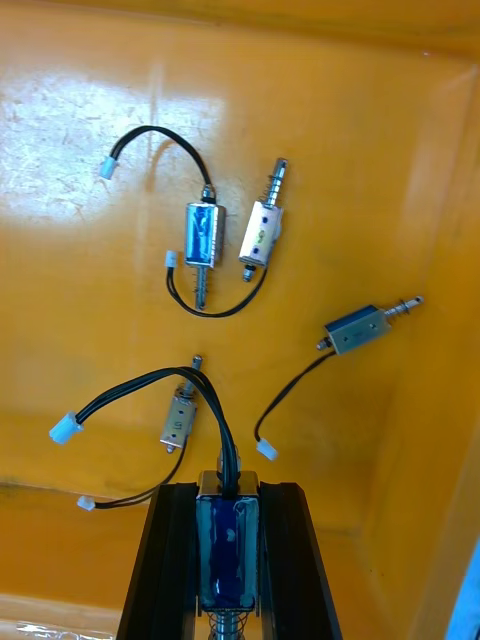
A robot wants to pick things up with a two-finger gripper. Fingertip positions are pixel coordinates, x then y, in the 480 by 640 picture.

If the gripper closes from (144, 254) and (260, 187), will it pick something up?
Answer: No

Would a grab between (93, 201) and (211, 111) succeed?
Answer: Yes

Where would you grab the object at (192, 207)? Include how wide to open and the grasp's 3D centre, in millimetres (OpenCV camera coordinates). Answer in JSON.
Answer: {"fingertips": [[110, 128], [255, 248]], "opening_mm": 89, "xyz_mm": [-22, -59, 191]}

